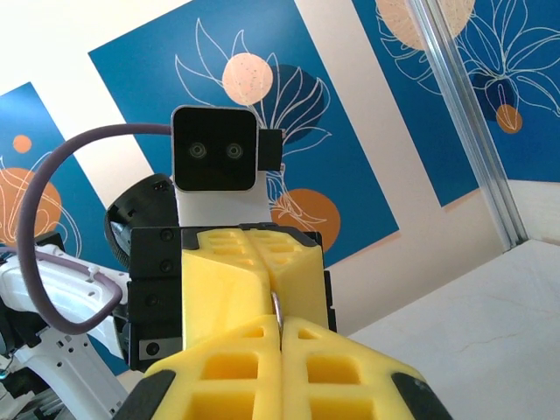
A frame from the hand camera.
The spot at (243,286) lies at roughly 9.6 cm from the camera.
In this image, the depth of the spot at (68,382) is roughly 39.2 cm.
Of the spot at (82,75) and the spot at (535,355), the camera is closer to the spot at (535,355).
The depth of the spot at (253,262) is 10.4 cm.
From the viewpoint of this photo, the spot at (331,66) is 70.8 cm away.
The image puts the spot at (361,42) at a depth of 70.6 cm.
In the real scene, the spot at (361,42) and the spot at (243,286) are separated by 73.6 cm, point to point.
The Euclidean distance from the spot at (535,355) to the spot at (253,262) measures 54.3 cm.
